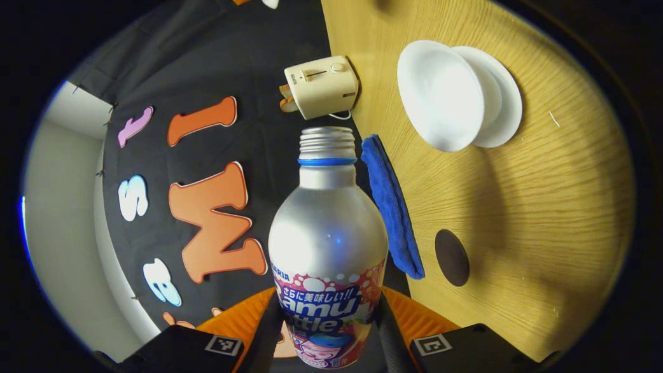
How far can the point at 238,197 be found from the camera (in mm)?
520

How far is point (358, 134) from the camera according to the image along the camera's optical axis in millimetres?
617

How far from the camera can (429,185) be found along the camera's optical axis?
26.2 cm

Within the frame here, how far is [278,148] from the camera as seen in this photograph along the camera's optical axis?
571 mm

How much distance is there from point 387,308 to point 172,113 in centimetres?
89.5

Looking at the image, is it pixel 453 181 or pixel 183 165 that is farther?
pixel 183 165

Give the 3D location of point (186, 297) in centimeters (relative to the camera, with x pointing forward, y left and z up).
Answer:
(49.3, 53.1, -44.3)

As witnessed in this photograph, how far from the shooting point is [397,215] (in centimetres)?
35.8

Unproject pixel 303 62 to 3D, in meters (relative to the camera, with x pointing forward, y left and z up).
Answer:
(0.540, 0.085, 0.461)

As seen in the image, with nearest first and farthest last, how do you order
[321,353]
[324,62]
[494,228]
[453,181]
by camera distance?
[321,353]
[494,228]
[453,181]
[324,62]

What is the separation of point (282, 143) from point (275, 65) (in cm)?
31.2

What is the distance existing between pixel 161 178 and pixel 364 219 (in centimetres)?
79.0

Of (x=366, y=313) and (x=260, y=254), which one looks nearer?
(x=366, y=313)

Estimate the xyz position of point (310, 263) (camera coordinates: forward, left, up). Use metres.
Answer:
(0.077, 0.008, -0.036)

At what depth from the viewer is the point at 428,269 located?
1.013 feet

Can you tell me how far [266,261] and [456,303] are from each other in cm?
46.1

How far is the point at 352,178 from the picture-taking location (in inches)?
3.78

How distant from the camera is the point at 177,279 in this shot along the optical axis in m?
0.501

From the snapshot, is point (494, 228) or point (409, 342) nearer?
point (409, 342)

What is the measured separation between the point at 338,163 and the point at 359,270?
54 mm

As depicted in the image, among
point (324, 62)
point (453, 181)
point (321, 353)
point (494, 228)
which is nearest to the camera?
point (321, 353)

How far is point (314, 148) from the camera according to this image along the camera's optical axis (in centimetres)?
9.1

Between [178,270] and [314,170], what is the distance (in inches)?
29.40
